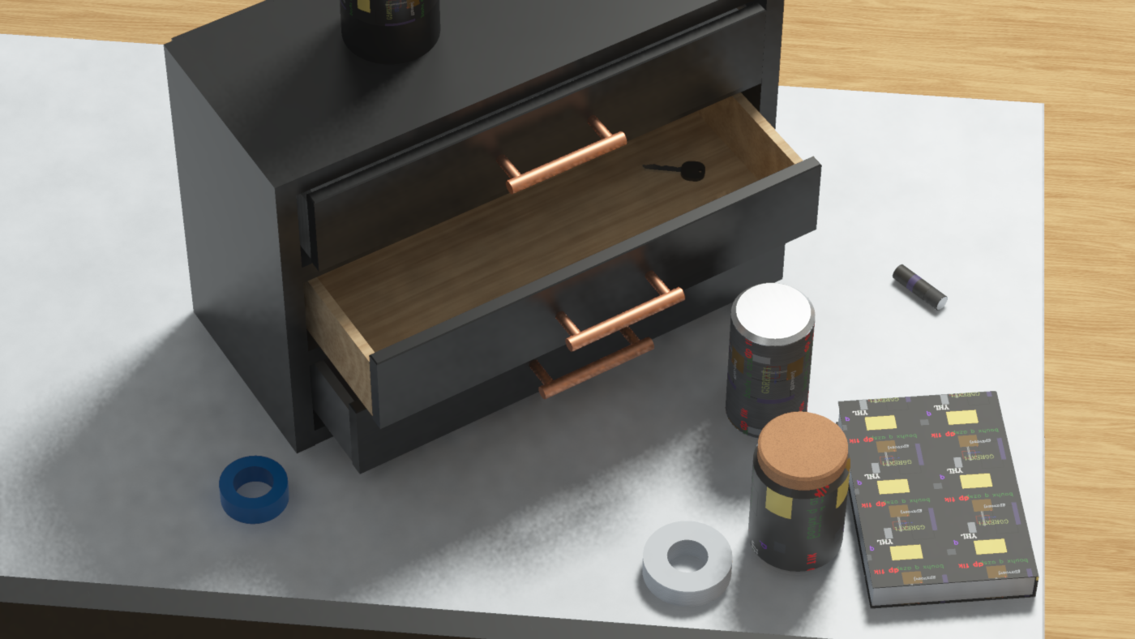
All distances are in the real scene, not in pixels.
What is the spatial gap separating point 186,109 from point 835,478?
57.0cm

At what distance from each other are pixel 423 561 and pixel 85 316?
38.3 cm

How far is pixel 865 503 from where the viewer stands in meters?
2.710

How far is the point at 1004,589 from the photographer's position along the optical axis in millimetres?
2675

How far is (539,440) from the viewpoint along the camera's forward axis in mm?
2785

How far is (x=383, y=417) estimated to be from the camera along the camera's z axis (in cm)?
263.4

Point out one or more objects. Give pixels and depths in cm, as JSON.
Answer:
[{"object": "key", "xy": [685, 170], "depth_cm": 282.1}, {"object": "battery", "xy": [919, 287], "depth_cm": 288.0}]

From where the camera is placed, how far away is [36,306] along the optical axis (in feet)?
9.444

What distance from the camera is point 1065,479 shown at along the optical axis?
3855 mm

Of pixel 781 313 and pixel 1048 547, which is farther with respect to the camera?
pixel 1048 547

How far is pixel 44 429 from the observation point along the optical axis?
279.0 centimetres

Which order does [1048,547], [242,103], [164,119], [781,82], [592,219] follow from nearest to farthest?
[242,103] → [592,219] → [164,119] → [1048,547] → [781,82]

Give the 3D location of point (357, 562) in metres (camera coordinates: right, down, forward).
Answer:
(-0.163, 0.189, 2.702)

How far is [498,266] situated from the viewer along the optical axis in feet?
9.035

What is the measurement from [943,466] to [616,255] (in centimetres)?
31.5

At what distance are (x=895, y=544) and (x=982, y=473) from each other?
10.1cm

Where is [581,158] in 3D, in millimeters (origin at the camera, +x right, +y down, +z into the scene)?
(11, -122, 2645)

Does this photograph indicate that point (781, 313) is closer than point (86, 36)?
Yes
